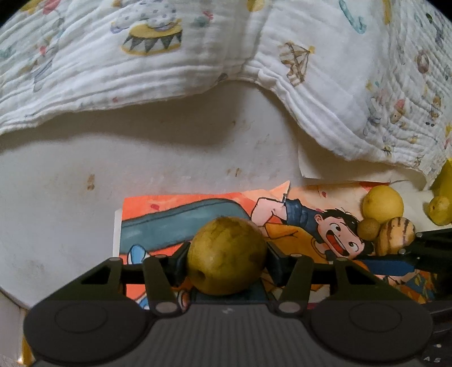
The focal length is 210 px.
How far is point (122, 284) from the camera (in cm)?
7.7
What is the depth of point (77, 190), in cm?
17.8
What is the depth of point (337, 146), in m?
0.12
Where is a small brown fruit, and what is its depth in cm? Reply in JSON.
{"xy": [369, 228], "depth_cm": 19.0}
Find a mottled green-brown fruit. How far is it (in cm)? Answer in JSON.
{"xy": [226, 255], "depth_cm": 11.6}
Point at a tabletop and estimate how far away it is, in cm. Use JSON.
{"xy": [158, 175], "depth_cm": 19.1}
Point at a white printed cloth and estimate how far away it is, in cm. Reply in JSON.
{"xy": [175, 65], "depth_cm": 10.1}
